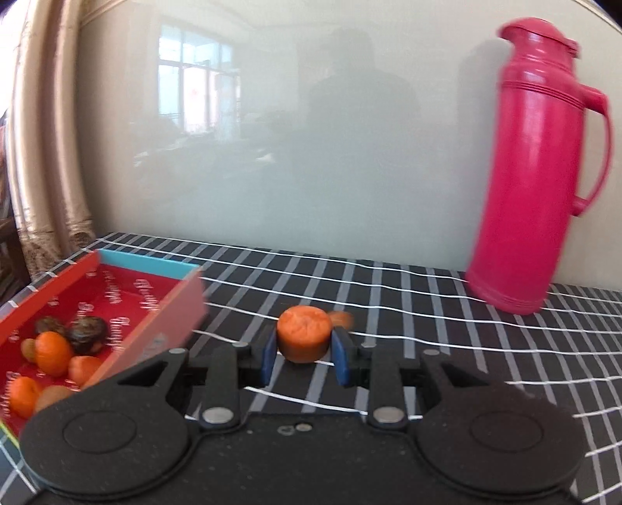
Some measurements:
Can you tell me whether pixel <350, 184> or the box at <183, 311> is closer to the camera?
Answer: box at <183, 311>
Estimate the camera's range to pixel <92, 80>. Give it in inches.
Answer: 16.3
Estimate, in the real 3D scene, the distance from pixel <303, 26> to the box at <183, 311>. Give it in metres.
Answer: 0.411
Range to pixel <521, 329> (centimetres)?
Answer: 27.0
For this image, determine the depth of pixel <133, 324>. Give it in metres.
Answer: 0.271
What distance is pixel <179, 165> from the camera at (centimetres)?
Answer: 46.1
